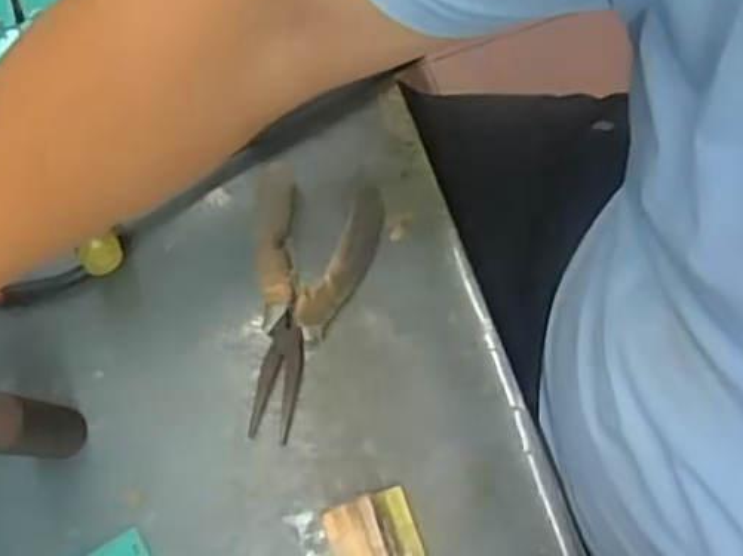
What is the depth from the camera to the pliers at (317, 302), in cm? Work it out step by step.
Edge pixels: (288, 163), (280, 443)
True size across the view ≈ 16.4 cm
Size in the image = sqrt((288 - 280)^2 + (443 - 163)^2) = 280 px
Focal length ≈ 870 px
Distance = focal length * true size / size in the image = 870 * 16.4 / 280 = 51.0 cm
